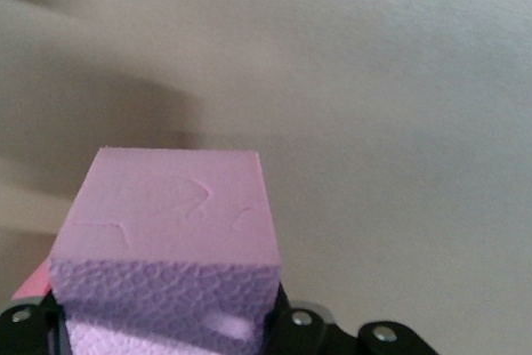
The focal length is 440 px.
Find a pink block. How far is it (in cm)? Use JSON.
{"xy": [166, 263], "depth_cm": 11.1}
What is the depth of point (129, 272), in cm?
11.2
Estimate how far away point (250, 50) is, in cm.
19.6
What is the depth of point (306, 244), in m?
0.243
